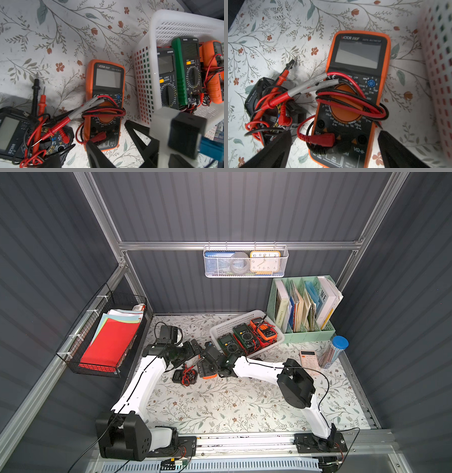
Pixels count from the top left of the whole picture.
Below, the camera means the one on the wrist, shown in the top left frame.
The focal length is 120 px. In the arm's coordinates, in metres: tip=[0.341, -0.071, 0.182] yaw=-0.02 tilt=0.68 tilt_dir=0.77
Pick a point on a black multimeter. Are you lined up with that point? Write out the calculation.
Black multimeter: pixel (1, 135)
Going straight down, the gripper lands at: (73, 120)
Error right in the picture ≈ -0.103 m
Error up in the picture ≈ -0.003 m
Picture right, in the arm's axes = (cos(yaw), sin(yaw)) = (cos(-0.02), sin(-0.02)) = (1.000, -0.020)
Picture up, in the arm's axes = (-sin(yaw), cos(yaw)) = (0.020, 1.000)
Move = error right * picture right + error up * picture up = -0.103 * (1.000, -0.020) + (-0.003) * (0.020, 1.000) = (-0.103, -0.001) m
New position = tip + move = (0.341, -0.071) + (-0.103, -0.001) = (0.238, -0.072) m
Length of the move = sqrt((-0.103)^2 + (-0.001)^2) = 0.103 m
Lined up (within 0.02 m)? 0.103 >= 0.02, so no
